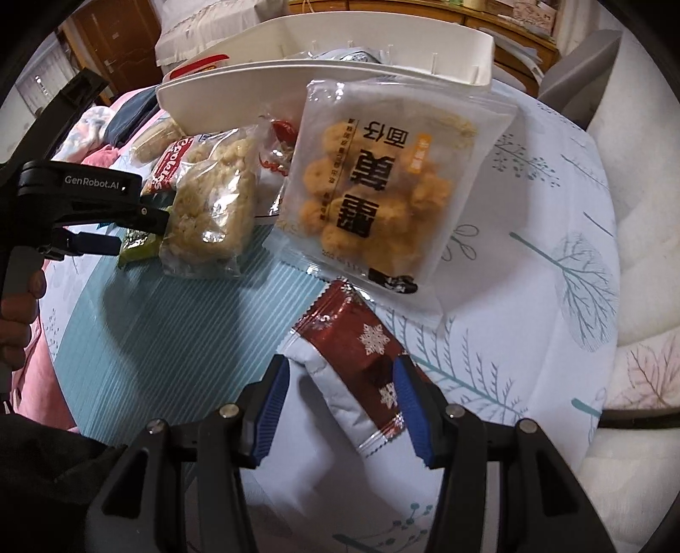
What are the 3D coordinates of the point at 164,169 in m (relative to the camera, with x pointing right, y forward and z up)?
(-0.162, 0.178, 0.112)

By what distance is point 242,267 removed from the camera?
165 mm

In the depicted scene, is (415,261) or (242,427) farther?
(415,261)

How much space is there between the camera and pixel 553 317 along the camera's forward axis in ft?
0.436

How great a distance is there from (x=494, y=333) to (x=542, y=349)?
0.039 m

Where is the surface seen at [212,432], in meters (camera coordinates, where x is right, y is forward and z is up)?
(-0.040, 0.065, -0.043)

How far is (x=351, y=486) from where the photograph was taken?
4.48 inches

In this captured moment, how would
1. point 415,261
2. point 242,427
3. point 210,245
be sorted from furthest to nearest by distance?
1. point 210,245
2. point 415,261
3. point 242,427

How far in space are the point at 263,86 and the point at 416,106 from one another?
0.372 ft

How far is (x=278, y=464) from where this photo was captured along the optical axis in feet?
0.398

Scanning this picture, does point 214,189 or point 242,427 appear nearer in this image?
point 242,427

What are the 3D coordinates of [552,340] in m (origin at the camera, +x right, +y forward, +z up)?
(0.140, 0.128, -0.032)

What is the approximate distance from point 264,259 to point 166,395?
0.388 feet

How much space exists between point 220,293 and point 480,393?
0.567 feet

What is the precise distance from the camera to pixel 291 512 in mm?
109

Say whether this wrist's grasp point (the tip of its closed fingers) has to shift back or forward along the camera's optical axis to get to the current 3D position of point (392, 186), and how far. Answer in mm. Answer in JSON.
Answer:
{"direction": "back", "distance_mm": 25}

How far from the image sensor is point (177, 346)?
0.492 feet

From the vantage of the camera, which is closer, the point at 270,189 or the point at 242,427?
the point at 242,427

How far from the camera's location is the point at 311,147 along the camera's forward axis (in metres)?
0.115

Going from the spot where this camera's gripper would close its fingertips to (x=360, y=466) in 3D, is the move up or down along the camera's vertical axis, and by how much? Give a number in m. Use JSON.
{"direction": "down", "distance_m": 0.058}

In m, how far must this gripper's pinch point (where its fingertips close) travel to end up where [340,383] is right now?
0.011

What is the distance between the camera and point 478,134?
86 millimetres

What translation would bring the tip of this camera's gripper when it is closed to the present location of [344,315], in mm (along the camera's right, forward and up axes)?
(0, 3, 25)

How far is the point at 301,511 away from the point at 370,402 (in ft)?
0.269

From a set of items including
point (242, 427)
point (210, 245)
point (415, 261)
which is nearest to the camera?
point (242, 427)

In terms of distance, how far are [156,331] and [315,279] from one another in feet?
0.416

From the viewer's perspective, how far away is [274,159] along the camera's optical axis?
0.150 meters
